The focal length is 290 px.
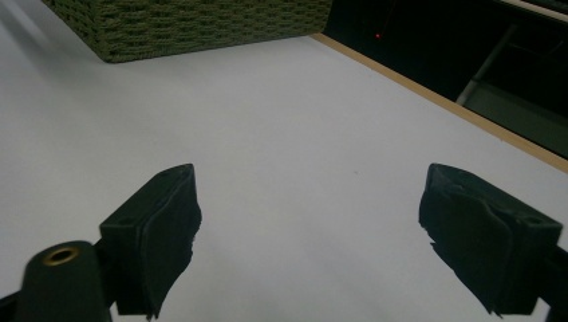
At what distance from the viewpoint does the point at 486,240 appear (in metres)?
0.069

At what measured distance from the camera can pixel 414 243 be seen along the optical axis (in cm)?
21.0

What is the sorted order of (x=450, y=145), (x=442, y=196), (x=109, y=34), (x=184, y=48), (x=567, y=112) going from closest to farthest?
(x=442, y=196) < (x=109, y=34) < (x=450, y=145) < (x=184, y=48) < (x=567, y=112)

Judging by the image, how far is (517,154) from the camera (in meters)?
0.341

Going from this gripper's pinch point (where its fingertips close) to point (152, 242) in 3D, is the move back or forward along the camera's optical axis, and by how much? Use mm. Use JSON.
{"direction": "back", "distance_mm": 47}

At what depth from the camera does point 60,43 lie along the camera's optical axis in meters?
0.312

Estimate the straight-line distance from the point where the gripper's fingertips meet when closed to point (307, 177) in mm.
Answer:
126

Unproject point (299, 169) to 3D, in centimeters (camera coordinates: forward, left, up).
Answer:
(24.3, -1.4, -0.6)

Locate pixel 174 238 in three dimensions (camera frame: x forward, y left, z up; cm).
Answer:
(7.6, 2.8, -2.0)

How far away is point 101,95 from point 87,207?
12.8cm

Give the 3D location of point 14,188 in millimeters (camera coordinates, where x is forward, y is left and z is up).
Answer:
(175, 163, -16)

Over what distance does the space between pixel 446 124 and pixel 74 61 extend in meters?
0.427

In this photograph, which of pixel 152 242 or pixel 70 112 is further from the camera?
pixel 70 112

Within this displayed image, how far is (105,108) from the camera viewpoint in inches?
9.81

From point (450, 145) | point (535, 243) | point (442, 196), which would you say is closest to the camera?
point (535, 243)

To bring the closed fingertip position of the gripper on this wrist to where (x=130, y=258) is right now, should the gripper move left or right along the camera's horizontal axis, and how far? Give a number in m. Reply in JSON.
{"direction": "left", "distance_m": 0.042}

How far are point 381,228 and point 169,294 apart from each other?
0.147m

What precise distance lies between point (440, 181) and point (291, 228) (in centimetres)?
12.6

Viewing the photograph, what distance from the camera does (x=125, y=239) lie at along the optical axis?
0.201ft

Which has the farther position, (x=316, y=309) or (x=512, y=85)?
(x=512, y=85)

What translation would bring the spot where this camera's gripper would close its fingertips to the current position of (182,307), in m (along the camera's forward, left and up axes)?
(0.034, 0.060, -0.066)

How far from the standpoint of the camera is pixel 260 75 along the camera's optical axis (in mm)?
355

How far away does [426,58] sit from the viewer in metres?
1.586

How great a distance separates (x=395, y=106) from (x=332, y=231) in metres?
0.232

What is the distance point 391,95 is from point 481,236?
0.353 m

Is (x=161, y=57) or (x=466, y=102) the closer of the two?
(x=161, y=57)

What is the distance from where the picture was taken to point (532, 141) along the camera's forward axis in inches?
55.06
